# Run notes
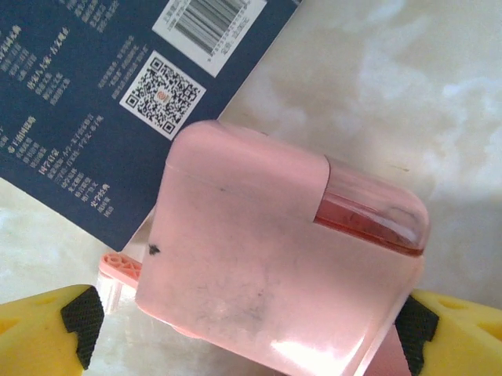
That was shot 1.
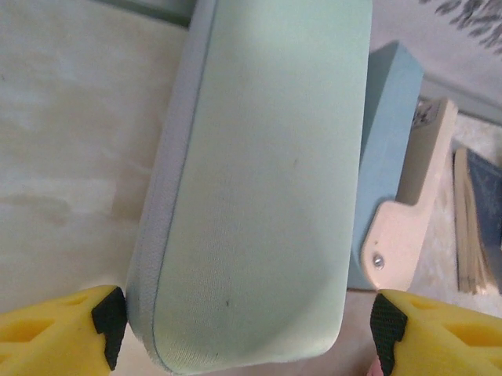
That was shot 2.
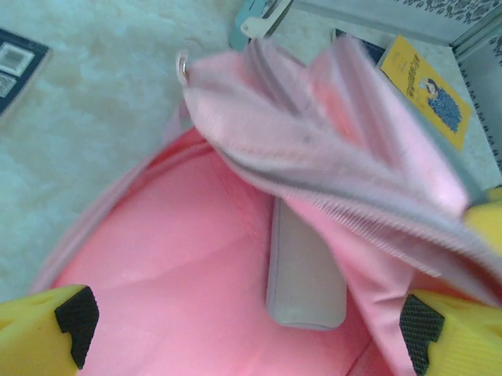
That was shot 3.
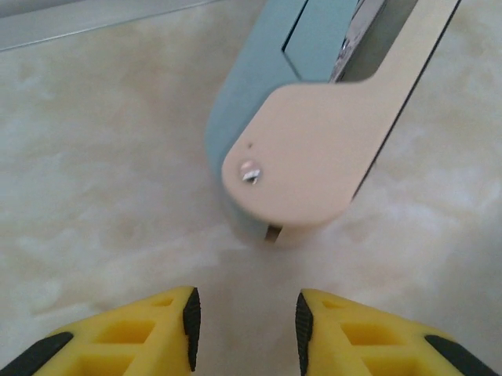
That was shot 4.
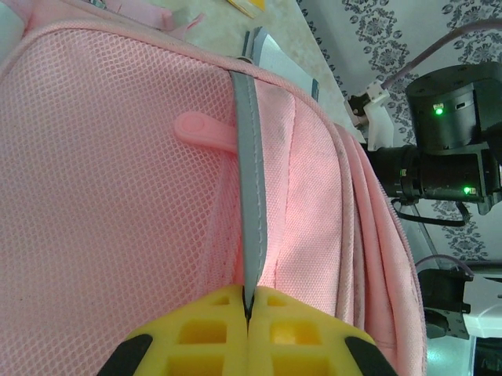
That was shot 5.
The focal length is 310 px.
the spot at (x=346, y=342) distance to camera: 6.1 cm
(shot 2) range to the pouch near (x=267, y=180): 9.0 cm
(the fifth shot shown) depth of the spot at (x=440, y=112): 25.0 cm
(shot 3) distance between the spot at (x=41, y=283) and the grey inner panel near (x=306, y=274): 24.2 cm
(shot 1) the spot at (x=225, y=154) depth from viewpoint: 8.1 cm
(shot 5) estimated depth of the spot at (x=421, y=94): 25.6 cm
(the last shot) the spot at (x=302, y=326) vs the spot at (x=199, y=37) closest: The spot at (x=302, y=326)
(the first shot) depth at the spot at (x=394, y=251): 8.1 cm
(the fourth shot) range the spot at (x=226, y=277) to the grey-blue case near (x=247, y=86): 6.6 cm
